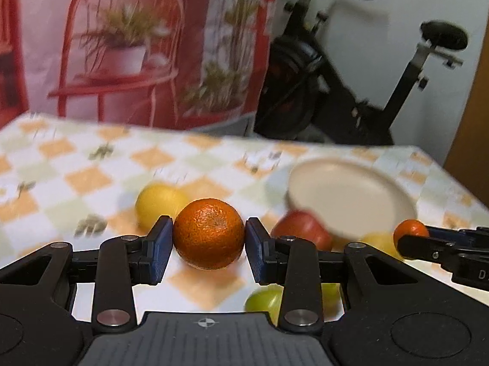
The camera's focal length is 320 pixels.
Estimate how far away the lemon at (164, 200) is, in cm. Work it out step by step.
Actual span ~ 5.6 cm
Edges: (135, 212), (184, 193)
Apparent span = sqrt((184 - 135)**2 + (212 - 193)**2) = 53 px
Distance = focal length * actual span / apparent span = 320 * 5.6 / 53 = 33.8 cm
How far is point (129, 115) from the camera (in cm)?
102.5
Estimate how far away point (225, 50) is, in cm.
121.6
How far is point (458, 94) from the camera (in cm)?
111.7
